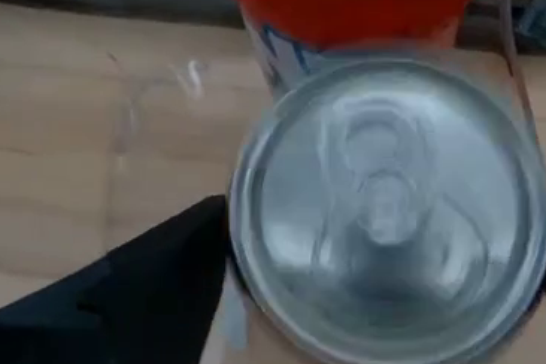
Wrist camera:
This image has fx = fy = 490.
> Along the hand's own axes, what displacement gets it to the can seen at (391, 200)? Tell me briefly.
Roughly 0.0 inches right, 0.6 inches up and 0.8 inches back.
